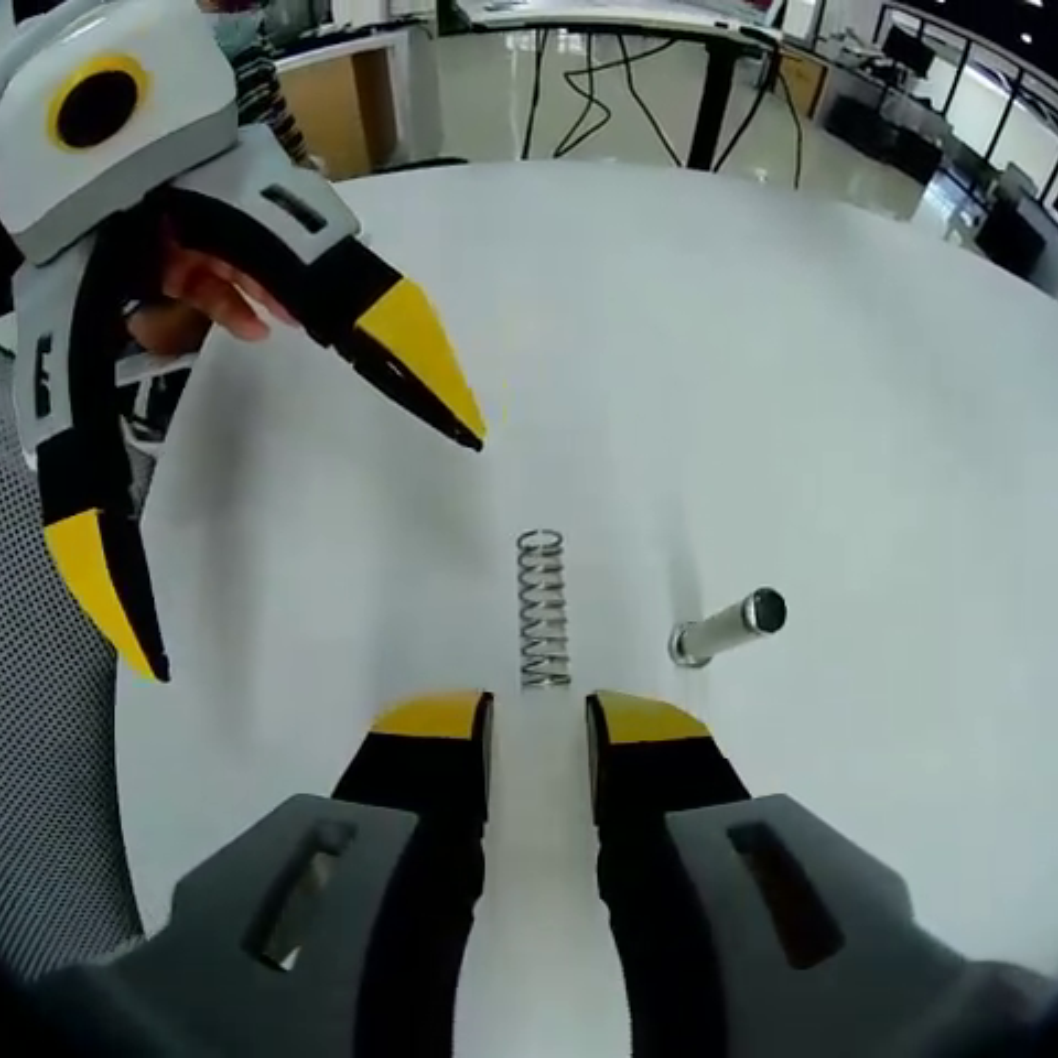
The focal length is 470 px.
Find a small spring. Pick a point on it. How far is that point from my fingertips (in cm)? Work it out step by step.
Where the fingertips would meet: at (534, 723), depth ≈ 12.5 cm
Small spring: at (538, 545), depth ≈ 17.4 cm
Ahead = object depth − fingertip depth = 17.4 − 12.5 = 4.9 cm
Right of the fingertips ≈ 0.3 cm
Down from the fingertips ≈ -4.8 cm
Total distance = √(ahead² + right² + down²) = √(4.9² + 0.3² + (-4.8)²) = 6.9 cm
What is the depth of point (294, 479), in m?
0.187
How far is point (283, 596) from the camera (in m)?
0.162
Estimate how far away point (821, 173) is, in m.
1.605
